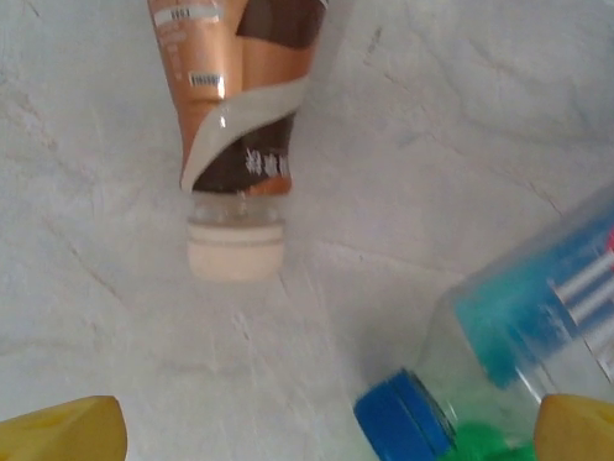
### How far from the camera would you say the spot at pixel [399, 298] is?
About 19.0cm

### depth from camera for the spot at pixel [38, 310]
About 18.1cm

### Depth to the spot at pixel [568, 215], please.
About 19.5cm

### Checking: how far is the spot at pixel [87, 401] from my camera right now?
About 8.6cm

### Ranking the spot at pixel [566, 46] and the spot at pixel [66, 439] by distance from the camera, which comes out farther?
The spot at pixel [566, 46]

